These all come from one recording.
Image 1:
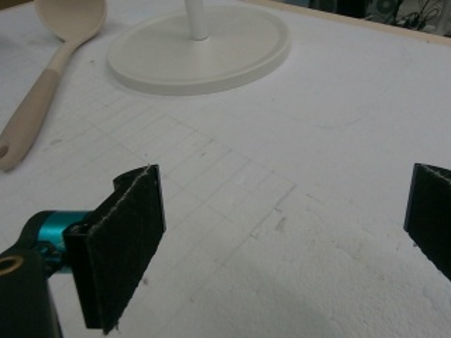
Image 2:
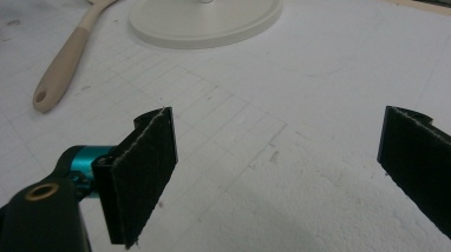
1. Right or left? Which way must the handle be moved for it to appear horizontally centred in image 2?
right
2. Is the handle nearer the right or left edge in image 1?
left
